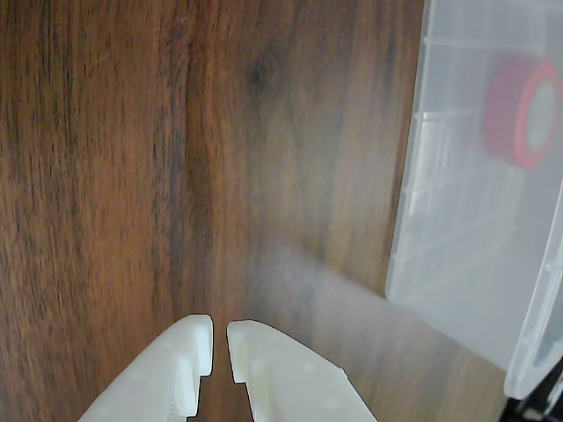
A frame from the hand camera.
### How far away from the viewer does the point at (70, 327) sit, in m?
I'd say 0.152 metres.

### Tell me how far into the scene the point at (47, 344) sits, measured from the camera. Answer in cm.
Looks like 14.7 centimetres.

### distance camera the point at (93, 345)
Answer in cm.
Around 15.9 centimetres.

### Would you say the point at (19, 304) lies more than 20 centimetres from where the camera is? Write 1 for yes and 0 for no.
0

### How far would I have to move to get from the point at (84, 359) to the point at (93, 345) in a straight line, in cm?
They're about 0.9 centimetres apart.

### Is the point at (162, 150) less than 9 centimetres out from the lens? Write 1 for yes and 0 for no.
0

